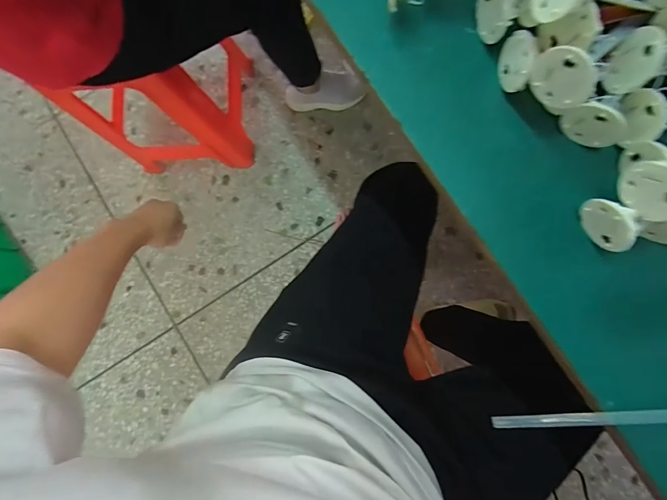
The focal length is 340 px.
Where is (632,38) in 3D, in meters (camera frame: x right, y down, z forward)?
(0.199, -0.141, 0.225)

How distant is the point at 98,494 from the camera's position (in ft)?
0.480

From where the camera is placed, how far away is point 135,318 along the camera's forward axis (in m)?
1.073

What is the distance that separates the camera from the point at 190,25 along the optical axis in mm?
616

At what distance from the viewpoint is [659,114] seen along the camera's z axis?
220 millimetres

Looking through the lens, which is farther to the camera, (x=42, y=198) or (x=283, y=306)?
(x=42, y=198)

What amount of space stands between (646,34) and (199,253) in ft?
3.495

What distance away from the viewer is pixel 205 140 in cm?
89.3

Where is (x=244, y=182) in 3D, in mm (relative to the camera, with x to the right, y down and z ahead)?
(-284, -214, 1076)

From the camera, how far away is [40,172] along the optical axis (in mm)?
1145

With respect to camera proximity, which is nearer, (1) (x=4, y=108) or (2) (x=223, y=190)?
(2) (x=223, y=190)

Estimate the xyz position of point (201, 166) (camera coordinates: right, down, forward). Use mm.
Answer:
(-425, -268, 1090)

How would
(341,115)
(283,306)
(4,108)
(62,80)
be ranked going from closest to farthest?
(283,306), (62,80), (341,115), (4,108)

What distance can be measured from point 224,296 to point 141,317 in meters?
0.281

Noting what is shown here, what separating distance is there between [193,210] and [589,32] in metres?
1.061

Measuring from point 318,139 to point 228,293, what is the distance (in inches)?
22.17

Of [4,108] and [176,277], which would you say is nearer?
[176,277]

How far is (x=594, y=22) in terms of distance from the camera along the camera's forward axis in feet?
0.697

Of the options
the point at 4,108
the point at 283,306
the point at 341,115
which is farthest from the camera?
the point at 4,108

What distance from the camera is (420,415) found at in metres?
0.399

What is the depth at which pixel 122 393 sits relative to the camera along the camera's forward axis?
105.6 cm

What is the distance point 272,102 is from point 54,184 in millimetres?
779

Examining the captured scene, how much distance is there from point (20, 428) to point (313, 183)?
940 millimetres
